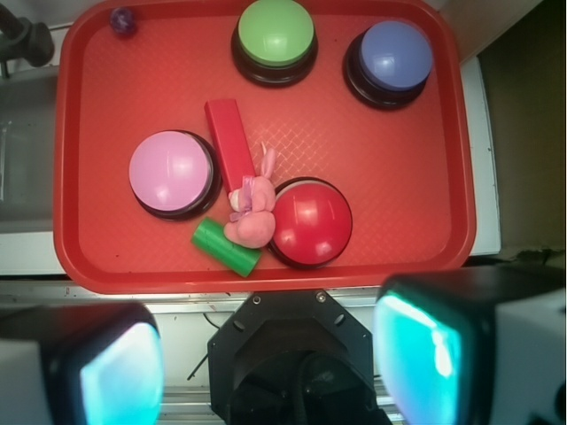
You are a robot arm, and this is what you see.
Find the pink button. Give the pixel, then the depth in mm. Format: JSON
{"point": [170, 171], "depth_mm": 251}
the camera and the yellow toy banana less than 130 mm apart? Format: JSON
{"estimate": null}
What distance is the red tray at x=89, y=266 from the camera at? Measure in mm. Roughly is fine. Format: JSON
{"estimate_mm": 274}
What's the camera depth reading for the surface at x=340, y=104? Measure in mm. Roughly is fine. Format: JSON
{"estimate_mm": 298}
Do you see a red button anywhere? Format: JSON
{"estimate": true}
